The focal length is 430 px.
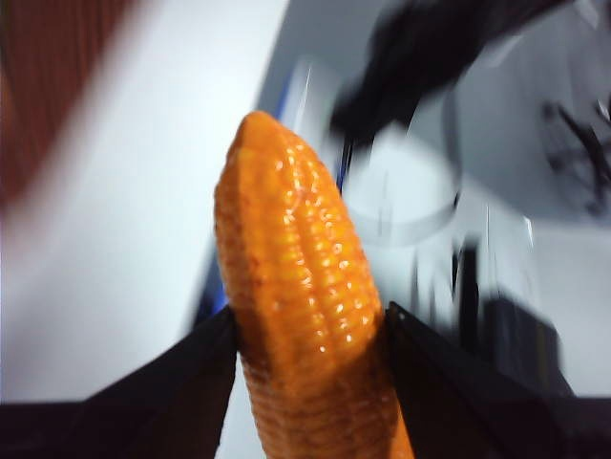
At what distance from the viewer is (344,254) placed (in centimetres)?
11.4

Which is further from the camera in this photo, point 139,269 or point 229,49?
point 229,49

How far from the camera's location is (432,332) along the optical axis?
0.109 m

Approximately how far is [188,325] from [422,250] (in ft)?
0.959

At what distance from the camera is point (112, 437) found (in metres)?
0.063

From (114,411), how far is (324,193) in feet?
0.230

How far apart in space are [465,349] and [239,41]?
369 mm

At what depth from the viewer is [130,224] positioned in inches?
12.65

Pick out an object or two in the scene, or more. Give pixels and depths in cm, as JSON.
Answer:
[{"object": "bumpy orange-yellow corn cob", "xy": [302, 316], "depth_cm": 10.7}]

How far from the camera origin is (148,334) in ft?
1.036

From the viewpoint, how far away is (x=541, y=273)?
647 millimetres

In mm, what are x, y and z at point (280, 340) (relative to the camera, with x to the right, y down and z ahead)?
(-8, 28, 109)

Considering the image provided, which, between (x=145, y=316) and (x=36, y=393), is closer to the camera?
(x=36, y=393)

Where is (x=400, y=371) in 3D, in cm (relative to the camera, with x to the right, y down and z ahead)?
(2.3, 3.7, 11.3)

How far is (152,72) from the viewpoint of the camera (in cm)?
35.3

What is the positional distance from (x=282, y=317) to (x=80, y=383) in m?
0.242

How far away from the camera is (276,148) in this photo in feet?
0.364

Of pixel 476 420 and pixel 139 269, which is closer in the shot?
pixel 476 420
